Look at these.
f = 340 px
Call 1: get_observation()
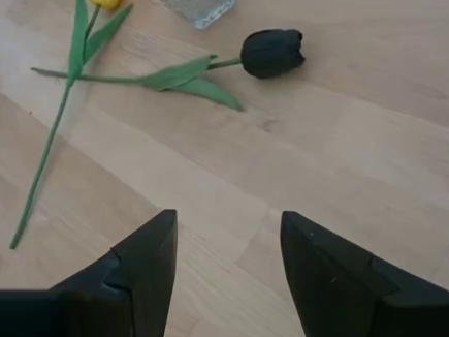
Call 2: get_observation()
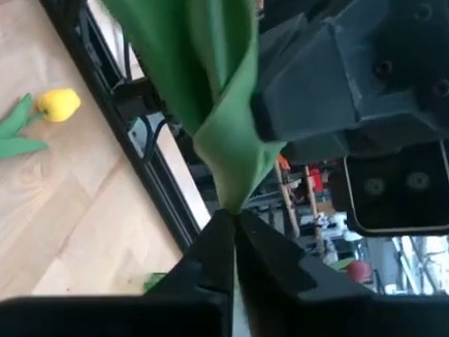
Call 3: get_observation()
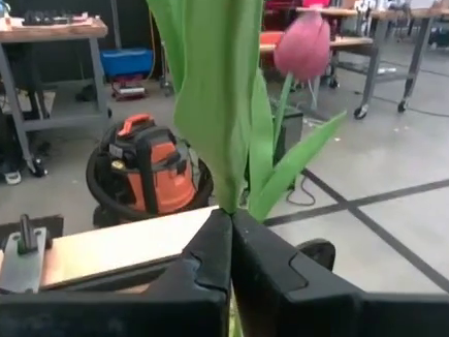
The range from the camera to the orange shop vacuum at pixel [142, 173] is 153.1 centimetres.
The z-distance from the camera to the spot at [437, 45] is 645.3 centimetres.
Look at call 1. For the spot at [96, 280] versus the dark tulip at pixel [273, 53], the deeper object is the dark tulip at pixel [273, 53].
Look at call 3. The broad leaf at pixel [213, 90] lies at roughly 9.0 centimetres from the camera.
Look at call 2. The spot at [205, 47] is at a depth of 8.6 centimetres.
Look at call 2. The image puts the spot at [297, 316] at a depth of 5.4 centimetres.
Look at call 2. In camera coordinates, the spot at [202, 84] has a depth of 9.3 centimetres.
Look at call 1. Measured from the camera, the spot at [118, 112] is 32.0 centimetres away.
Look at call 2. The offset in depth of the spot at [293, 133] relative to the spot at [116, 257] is -35.5 centimetres.
